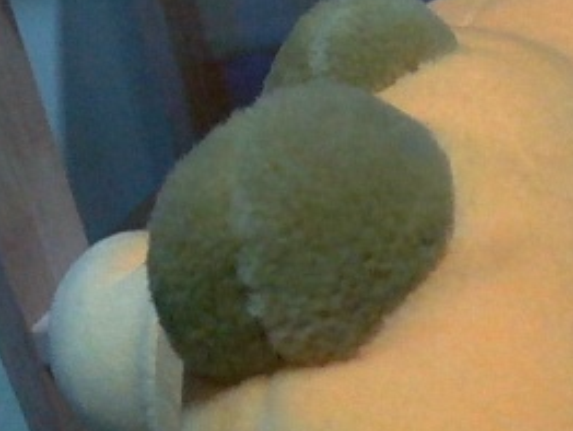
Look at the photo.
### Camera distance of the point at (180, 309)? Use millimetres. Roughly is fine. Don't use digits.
sixty-two millimetres

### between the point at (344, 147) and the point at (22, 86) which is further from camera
the point at (22, 86)

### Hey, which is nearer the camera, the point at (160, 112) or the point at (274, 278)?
the point at (274, 278)

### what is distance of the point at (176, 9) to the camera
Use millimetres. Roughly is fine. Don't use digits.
five hundred ninety-four millimetres

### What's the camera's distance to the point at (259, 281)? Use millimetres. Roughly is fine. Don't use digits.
fifty-eight millimetres

